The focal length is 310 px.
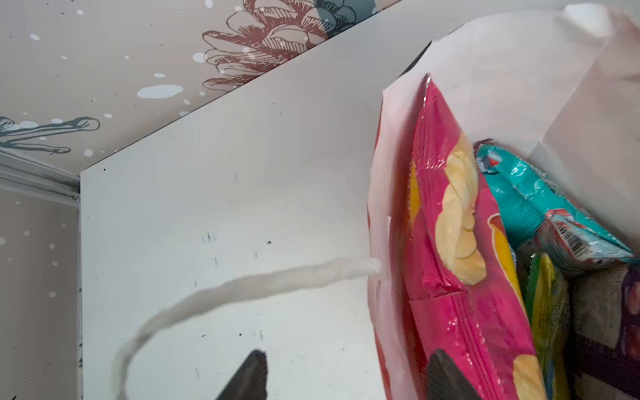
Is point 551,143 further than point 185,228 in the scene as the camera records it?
No

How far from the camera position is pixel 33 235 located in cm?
56.1

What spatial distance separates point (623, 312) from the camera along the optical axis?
0.179 meters

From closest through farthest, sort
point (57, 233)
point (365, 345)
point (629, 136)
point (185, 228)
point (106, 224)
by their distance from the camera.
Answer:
point (629, 136) → point (365, 345) → point (185, 228) → point (106, 224) → point (57, 233)

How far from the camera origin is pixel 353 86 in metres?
0.452

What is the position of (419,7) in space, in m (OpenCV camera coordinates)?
(0.151, -0.273, 0.448)

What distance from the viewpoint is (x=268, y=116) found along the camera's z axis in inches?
19.30

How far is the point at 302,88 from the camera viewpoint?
0.482m

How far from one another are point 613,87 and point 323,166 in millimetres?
329

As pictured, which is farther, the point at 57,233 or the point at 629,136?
the point at 57,233

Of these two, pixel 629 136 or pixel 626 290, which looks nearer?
pixel 629 136

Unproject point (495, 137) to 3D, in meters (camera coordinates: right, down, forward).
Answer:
(0.134, -0.045, 0.224)

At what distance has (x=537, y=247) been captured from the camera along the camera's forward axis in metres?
0.238

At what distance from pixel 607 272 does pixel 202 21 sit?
51.6cm

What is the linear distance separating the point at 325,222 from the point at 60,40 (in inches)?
15.73

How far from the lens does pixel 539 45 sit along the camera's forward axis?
14.0 cm

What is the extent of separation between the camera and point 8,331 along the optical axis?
1.607 feet

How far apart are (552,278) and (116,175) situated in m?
0.637

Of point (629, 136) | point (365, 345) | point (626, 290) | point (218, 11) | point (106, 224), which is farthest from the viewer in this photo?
point (106, 224)

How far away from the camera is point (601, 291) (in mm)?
201

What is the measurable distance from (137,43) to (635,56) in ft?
1.713

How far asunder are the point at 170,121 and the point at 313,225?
1.123 ft

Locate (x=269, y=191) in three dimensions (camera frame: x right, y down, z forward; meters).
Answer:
(-0.071, -0.012, 0.455)
